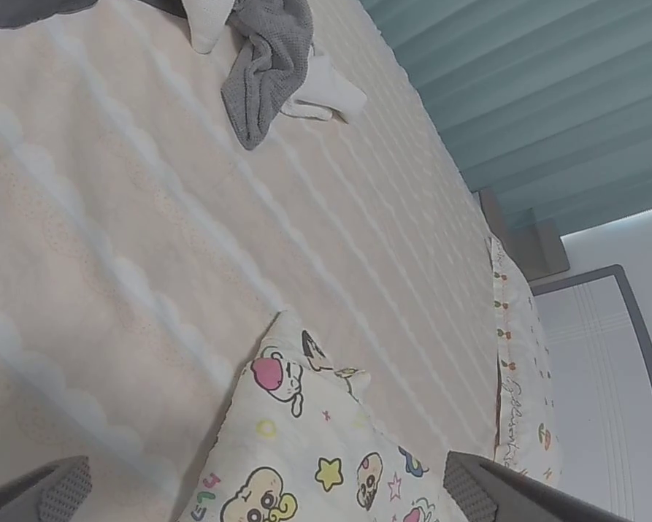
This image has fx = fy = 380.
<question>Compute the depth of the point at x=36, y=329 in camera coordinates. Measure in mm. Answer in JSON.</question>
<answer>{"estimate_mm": 147}</answer>
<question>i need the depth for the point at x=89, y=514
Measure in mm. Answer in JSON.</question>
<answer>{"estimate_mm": 136}</answer>
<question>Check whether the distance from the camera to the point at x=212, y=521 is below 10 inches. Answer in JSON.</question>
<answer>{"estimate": true}</answer>
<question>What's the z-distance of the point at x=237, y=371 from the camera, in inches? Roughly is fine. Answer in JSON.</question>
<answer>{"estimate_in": 10}</answer>
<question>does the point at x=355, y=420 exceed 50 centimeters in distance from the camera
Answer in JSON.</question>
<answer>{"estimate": false}</answer>
